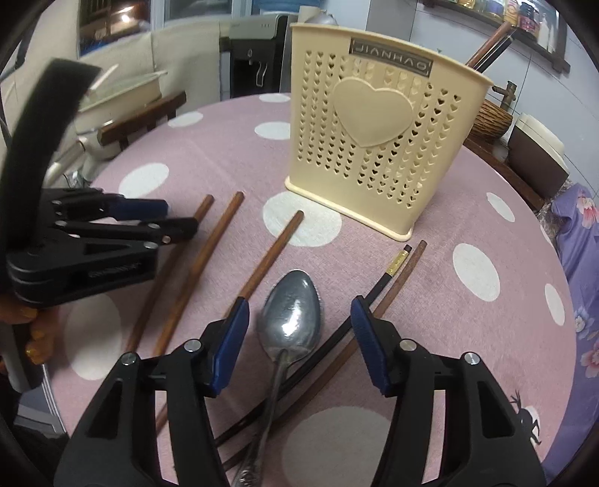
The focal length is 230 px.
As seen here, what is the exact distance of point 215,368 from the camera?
0.222 feet

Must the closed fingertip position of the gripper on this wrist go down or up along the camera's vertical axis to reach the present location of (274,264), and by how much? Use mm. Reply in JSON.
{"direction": "up", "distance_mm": 20}

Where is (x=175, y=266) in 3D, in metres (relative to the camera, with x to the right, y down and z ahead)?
(-0.095, 0.018, 0.156)

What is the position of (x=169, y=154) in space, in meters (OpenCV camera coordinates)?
(-0.176, -0.117, 0.258)

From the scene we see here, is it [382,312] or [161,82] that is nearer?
[382,312]

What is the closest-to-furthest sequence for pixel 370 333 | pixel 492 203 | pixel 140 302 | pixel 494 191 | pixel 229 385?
pixel 370 333
pixel 229 385
pixel 140 302
pixel 492 203
pixel 494 191

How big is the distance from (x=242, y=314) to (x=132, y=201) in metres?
0.127

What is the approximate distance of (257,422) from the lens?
0.097m

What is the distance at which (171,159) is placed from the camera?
0.820 ft

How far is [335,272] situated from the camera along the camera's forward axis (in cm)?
16.7

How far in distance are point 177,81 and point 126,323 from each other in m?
0.986

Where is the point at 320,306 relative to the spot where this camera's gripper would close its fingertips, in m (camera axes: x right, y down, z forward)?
(0.011, 0.003, 0.007)

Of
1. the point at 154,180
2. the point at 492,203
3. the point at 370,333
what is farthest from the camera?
the point at 492,203

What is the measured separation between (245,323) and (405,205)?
0.478 feet

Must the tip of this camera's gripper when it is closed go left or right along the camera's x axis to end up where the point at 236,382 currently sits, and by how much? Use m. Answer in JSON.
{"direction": "left", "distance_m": 0.038}

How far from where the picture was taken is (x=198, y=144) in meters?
0.277

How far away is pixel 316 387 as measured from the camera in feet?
0.370

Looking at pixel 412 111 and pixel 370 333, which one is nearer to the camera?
pixel 370 333

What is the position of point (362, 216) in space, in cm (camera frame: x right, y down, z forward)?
(5.7, -2.3, 20.1)

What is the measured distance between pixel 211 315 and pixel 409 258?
0.161 m

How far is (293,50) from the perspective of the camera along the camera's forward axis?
4.83 inches

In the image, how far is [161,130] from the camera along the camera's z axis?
12.31 inches

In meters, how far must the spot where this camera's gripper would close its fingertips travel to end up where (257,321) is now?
0.032

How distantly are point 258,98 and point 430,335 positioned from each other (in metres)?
0.514

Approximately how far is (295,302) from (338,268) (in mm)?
54

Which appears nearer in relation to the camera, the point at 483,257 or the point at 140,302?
the point at 140,302

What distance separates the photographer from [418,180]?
149 millimetres
